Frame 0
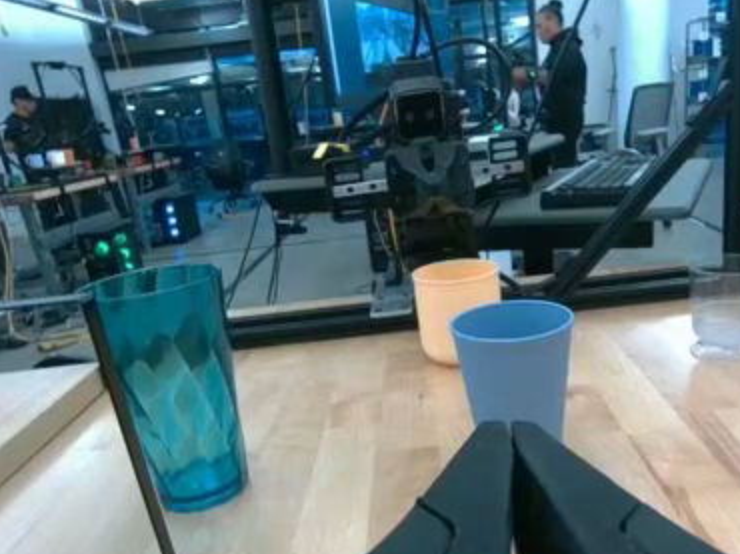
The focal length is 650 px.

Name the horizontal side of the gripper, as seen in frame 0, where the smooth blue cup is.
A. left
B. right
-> B
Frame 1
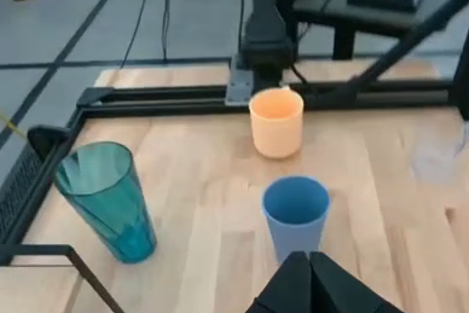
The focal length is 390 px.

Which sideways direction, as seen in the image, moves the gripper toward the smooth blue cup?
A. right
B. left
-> B
